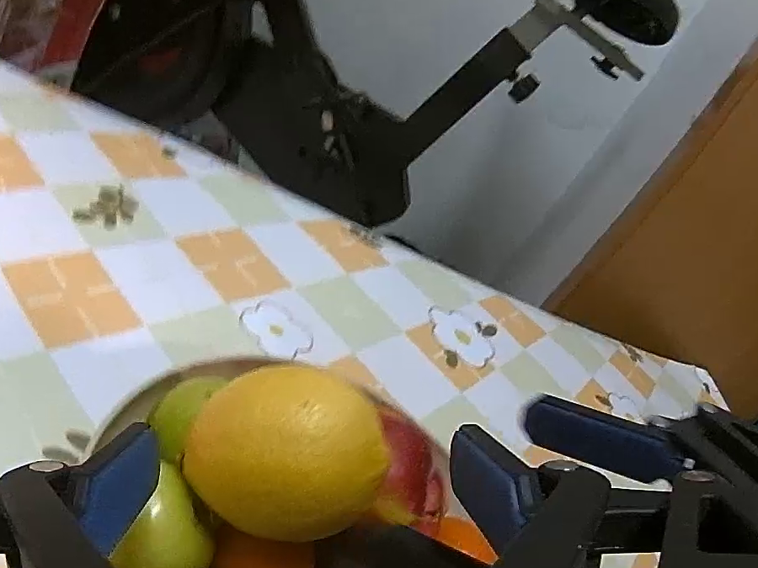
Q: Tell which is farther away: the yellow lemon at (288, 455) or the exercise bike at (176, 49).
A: The exercise bike, I'd say.
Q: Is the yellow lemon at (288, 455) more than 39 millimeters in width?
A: yes
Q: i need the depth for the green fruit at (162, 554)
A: Around 17.7 centimeters.
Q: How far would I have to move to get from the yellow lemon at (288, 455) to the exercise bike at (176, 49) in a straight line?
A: I get 105.0 centimeters.
